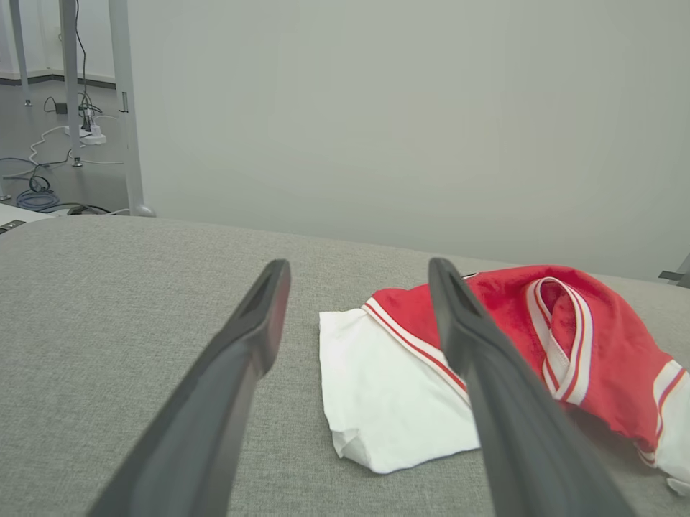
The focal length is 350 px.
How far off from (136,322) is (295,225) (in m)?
0.445

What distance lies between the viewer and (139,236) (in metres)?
0.392

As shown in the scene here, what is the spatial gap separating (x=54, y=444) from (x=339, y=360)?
0.597 feet

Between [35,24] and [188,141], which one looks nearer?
[188,141]

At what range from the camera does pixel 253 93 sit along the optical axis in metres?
0.570

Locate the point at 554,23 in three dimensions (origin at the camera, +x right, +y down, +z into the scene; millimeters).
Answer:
(325, -365, 516)

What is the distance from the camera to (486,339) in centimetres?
7.6

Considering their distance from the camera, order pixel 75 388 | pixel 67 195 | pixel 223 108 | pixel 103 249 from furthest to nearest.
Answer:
pixel 67 195 > pixel 223 108 > pixel 103 249 > pixel 75 388

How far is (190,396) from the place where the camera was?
0.064 m

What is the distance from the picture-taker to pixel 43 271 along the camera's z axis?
317 millimetres

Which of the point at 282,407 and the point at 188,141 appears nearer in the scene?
the point at 282,407

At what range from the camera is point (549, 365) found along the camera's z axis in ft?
0.864

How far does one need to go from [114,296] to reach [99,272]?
0.147 feet

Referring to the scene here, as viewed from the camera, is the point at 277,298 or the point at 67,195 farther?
the point at 67,195

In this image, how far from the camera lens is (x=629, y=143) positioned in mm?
614

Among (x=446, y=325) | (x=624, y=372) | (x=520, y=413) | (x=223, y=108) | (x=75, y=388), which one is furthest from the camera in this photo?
(x=223, y=108)

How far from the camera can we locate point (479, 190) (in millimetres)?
663

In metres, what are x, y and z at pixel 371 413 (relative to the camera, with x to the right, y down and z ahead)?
(0.019, 0.107, 0.243)

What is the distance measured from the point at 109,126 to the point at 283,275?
2.264m

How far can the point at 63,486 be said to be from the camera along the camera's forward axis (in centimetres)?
17.9

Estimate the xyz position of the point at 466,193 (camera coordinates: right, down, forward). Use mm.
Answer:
(233, -125, 666)

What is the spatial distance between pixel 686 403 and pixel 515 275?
0.537 feet

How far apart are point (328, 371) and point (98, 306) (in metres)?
0.198
